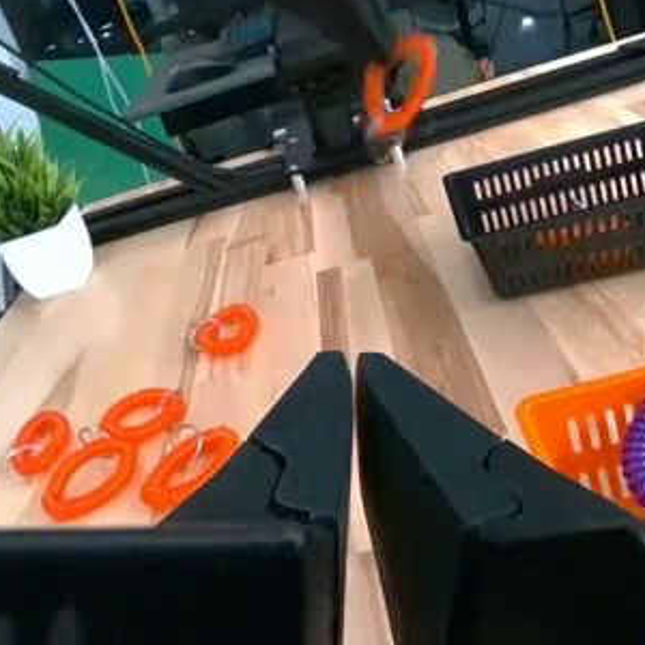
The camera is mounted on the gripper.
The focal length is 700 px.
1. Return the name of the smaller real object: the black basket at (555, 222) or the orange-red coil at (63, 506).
orange-red coil
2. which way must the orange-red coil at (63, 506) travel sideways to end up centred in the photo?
right
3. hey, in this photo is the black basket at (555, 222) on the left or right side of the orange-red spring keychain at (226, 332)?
right
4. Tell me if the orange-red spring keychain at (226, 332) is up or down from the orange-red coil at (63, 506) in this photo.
up
